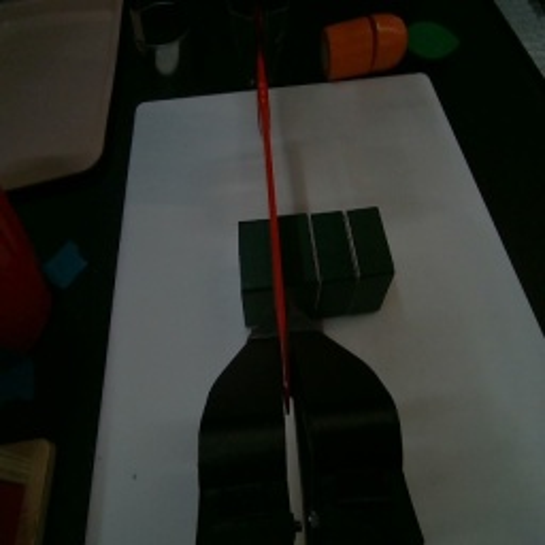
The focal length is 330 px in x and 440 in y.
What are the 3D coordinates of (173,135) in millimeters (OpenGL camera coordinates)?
(-88, 95, -289)

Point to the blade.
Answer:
(273,213)

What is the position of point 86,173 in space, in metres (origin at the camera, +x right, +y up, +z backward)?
(-0.157, 0.066, -0.273)

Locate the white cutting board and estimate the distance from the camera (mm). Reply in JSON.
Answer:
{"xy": [171, 256], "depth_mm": 240}

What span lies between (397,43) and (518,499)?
282mm

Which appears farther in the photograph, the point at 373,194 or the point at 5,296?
the point at 373,194

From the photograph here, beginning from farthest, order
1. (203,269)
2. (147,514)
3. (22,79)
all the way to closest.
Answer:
(22,79), (203,269), (147,514)

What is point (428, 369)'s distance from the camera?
204 millimetres

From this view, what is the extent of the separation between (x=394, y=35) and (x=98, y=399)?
1.075 feet

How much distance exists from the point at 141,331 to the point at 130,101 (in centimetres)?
18.3

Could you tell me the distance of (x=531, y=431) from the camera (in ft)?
0.620

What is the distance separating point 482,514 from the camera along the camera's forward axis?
173 millimetres

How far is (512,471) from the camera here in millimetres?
181

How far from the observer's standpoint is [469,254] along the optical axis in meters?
0.237

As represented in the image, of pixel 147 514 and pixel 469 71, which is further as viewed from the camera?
pixel 469 71

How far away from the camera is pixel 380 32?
296mm

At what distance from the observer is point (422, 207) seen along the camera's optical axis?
255mm

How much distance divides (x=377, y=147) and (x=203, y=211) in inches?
5.99

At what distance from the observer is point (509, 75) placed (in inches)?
12.56
